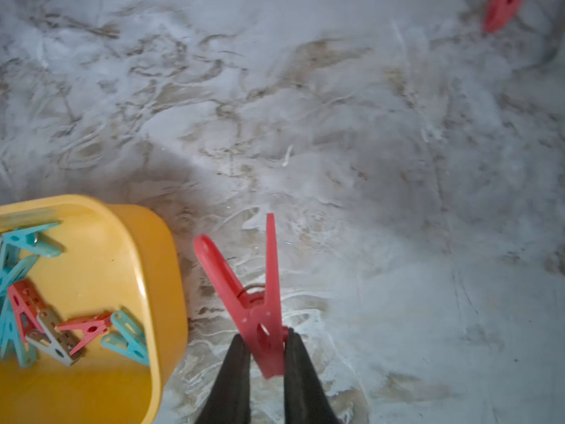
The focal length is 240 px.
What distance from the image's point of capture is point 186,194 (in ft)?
0.674

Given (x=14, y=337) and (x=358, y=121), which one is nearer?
(x=358, y=121)

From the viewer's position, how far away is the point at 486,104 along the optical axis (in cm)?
17.8

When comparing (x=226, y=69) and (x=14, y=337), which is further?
(x=14, y=337)

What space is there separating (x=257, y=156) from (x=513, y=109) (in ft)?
0.611

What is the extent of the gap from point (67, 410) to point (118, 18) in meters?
0.308

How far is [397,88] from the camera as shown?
0.600ft

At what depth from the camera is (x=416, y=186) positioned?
0.187 metres

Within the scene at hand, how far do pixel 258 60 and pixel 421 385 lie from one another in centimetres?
27.7

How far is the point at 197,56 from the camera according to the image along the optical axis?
0.639ft

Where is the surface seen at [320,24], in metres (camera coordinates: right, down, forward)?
(0.028, -0.135, 0.184)

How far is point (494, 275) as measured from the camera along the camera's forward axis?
18.7 centimetres

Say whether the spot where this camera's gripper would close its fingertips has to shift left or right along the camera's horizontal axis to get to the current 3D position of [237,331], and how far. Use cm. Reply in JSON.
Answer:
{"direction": "left", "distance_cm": 3.5}

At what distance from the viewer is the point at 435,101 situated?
7.14 inches

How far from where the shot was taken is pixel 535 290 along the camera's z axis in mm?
185

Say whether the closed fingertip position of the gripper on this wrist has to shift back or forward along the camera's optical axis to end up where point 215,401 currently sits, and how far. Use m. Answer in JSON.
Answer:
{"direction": "back", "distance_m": 0.034}

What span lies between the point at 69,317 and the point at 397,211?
31.6 cm

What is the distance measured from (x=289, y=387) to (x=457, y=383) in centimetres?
20.1

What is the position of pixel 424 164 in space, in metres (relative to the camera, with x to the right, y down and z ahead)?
(0.106, -0.033, 0.186)

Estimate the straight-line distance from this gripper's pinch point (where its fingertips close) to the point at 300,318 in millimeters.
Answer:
116

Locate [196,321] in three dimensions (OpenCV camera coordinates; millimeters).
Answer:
(-79, 92, 212)

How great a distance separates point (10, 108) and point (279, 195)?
0.276 m

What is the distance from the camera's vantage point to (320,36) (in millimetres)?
185

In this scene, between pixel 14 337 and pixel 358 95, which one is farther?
pixel 14 337

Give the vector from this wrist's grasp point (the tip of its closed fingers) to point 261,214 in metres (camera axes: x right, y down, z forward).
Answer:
(-0.013, -0.048, 0.105)
